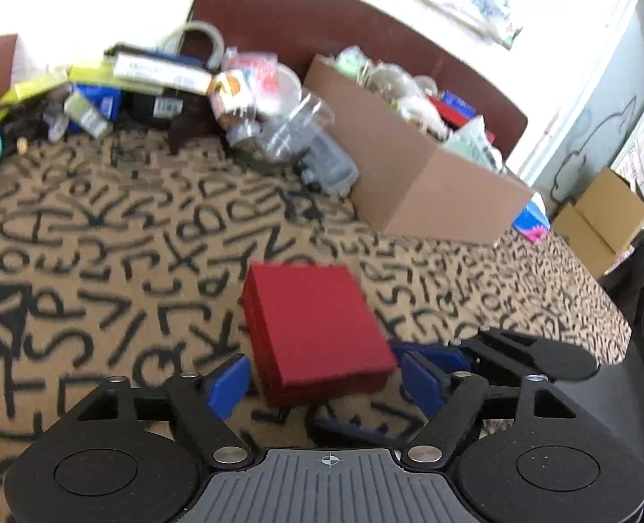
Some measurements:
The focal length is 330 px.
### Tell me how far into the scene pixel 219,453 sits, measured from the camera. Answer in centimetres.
I'd estimate 6.0 centimetres.

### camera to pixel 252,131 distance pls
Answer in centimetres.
Looks like 35.6 centimetres.

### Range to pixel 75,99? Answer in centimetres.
It's about 23.6 centimetres away.

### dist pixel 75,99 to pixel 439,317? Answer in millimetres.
About 420 millimetres apart.

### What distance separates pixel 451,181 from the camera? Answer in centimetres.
Its depth is about 32.3 centimetres.

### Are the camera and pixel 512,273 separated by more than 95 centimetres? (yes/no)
No.

